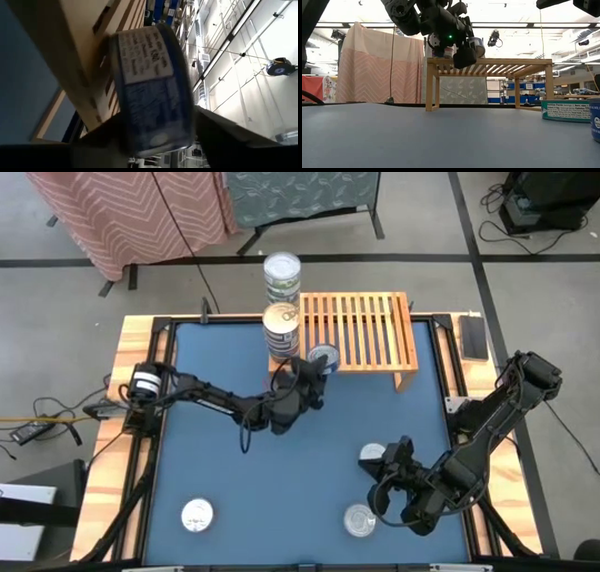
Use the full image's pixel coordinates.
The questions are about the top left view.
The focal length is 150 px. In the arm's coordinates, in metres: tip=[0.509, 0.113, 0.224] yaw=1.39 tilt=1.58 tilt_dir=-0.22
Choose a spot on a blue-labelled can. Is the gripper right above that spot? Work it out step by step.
Blue-labelled can: pixel (154, 88)
Spot straight below the gripper: (96, 96)
Error right in the picture: about 0.026 m
Error up in the picture: about 0.026 m
Picture right, in the arm's axes = (cos(yaw), sin(yaw)) = (cos(1.39), sin(1.39)) = (0.180, 0.984)
Picture up, in the arm's axes = (-sin(yaw), cos(yaw)) = (-0.984, 0.180)
Move = error right * picture right + error up * picture up = 0.026 * (0.180, 0.984) + 0.026 * (-0.984, 0.180) = (-0.021, 0.030) m
Target = tip + move = (0.509, 0.113) + (-0.021, 0.030) = (0.488, 0.143) m
Distance to move = sqrt((-0.021)^2 + 0.030^2) = 0.037 m
Lined up (within 0.02 m)? 0.037 >= 0.02, so no
